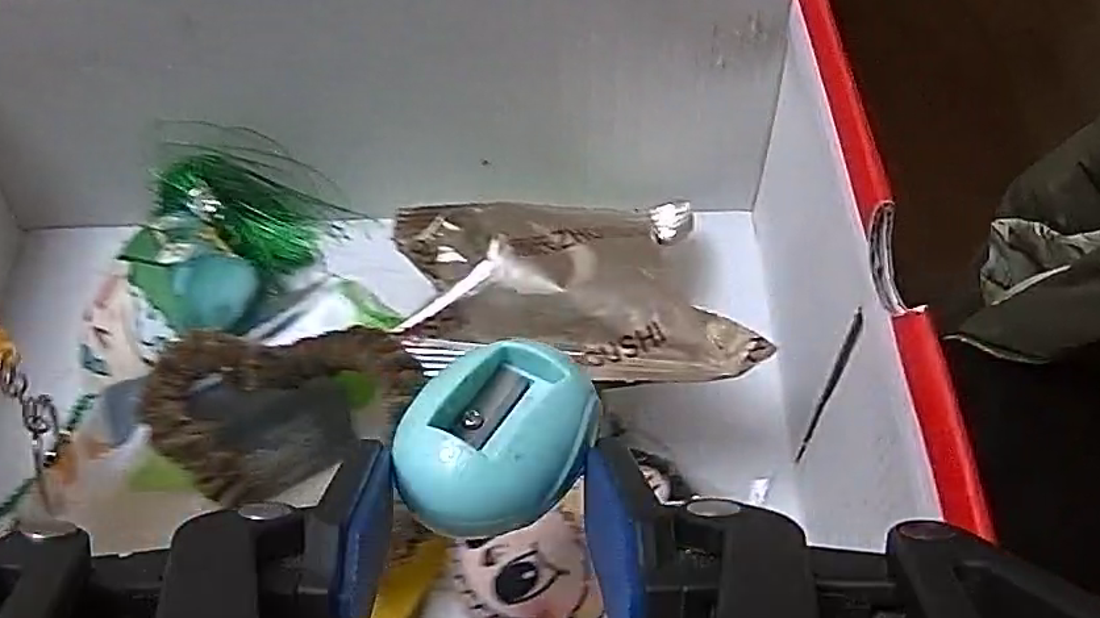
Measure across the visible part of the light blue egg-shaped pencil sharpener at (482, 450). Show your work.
Physical size ≈ 3.1 cm
Edges: (415, 513), (575, 365)
Apparent size = √((575 − 415)² + (513 − 365)²) = 218 px
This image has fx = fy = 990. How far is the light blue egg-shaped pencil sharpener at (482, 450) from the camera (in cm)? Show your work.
Distance = focal length × physical size / apparent size = 990 × 3.1 / 218 = 14.1 cm
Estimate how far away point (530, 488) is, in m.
0.13
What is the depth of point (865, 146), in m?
0.22
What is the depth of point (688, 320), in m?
0.25
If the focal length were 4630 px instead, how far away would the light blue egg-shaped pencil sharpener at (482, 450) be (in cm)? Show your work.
Distance = focal length × physical size / apparent size = 4630 × 3.1 / 218 = 65.8 cm
